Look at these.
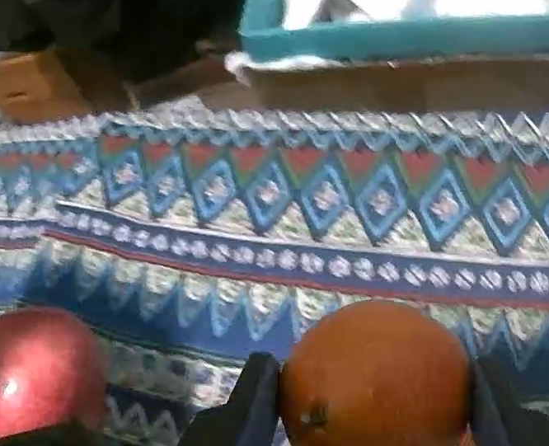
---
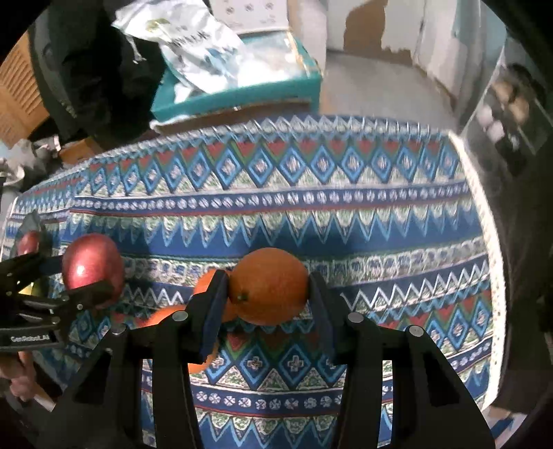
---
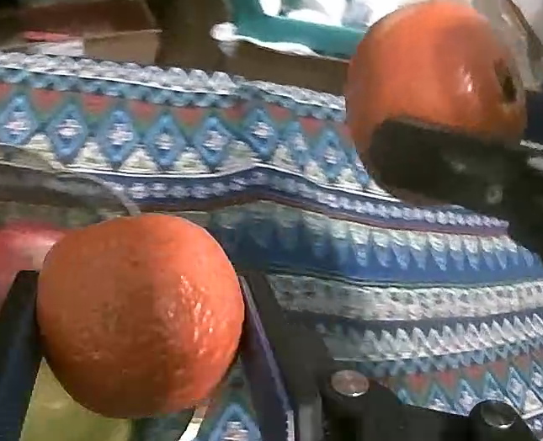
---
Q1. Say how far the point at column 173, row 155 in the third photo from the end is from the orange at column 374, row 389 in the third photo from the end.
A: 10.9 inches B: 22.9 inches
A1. A

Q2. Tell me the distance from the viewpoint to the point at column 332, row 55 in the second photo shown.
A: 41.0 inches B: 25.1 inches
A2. A

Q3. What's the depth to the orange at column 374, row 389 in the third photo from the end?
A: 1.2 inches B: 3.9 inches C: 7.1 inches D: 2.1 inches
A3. B

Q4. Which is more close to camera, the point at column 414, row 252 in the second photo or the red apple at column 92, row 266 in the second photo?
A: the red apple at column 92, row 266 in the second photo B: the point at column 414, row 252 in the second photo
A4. A

